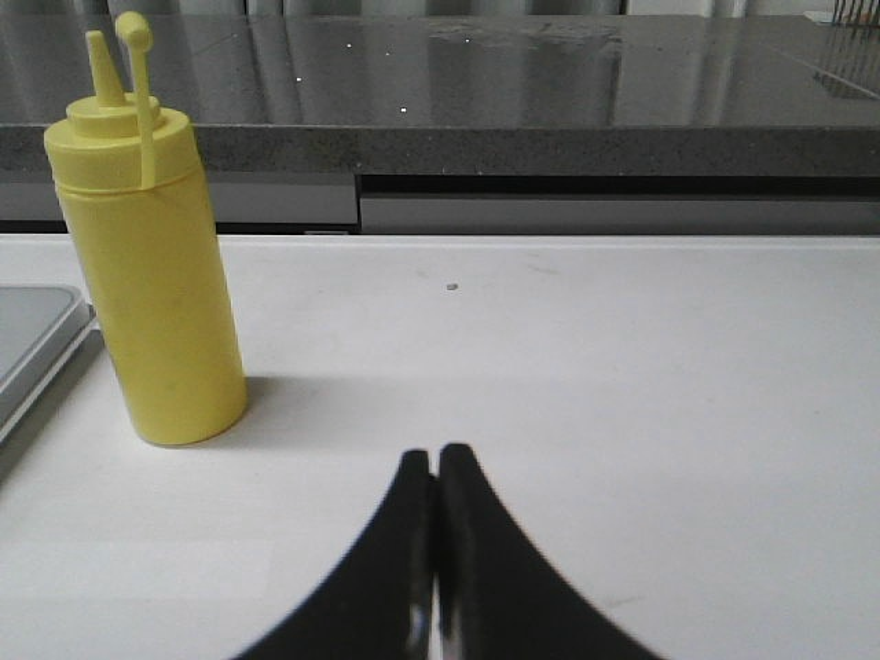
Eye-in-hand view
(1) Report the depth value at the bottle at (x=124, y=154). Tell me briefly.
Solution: Measured from the camera, the bottle at (x=124, y=154) is 28.1 centimeters away.
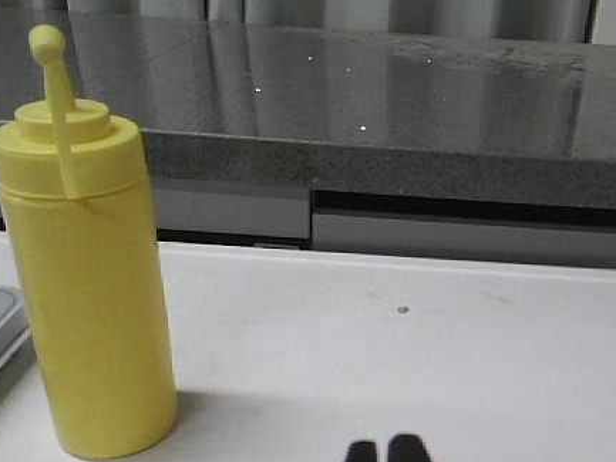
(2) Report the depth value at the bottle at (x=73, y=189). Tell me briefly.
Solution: Measured from the camera, the bottle at (x=73, y=189) is 29.0 centimeters away.
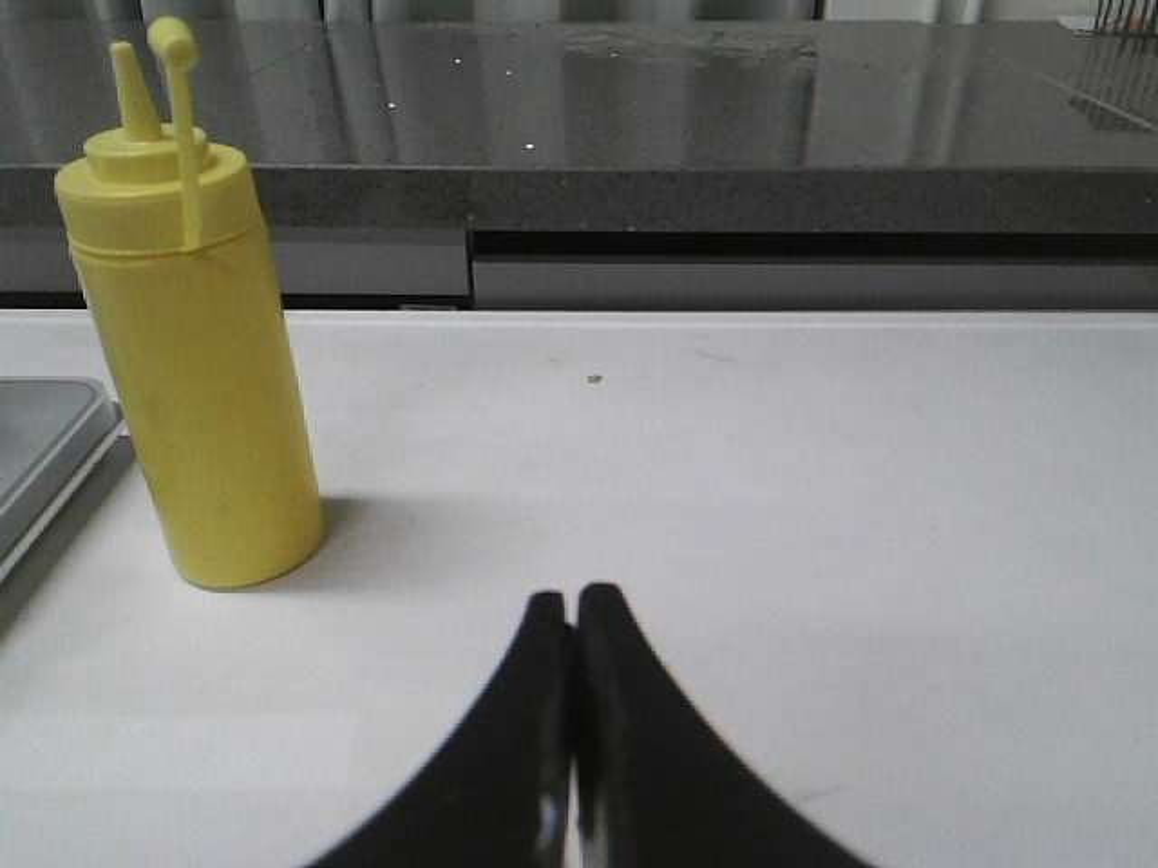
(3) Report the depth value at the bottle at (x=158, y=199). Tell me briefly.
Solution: Measured from the camera, the bottle at (x=158, y=199) is 27.9 centimeters away.
